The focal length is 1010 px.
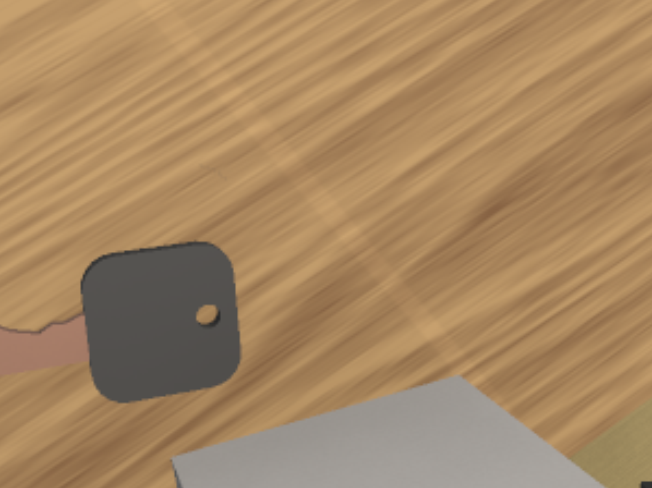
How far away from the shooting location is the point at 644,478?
0.206 metres

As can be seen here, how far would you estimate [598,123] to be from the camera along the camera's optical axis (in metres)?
0.186

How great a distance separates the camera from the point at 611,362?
19.8cm

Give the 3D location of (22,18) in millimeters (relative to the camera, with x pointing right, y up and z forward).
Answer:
(-46, 34, 152)

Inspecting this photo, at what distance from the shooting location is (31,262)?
16.0 centimetres

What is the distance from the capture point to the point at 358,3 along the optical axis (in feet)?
0.550

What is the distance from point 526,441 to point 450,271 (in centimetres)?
3.6

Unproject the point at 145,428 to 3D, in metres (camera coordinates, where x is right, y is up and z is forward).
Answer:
(-0.030, -0.031, 0.172)

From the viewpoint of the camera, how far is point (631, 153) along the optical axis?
0.621 ft

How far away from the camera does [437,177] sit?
0.178 meters

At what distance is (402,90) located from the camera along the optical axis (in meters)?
0.173

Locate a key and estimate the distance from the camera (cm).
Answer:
(125, 327), 16.4 cm
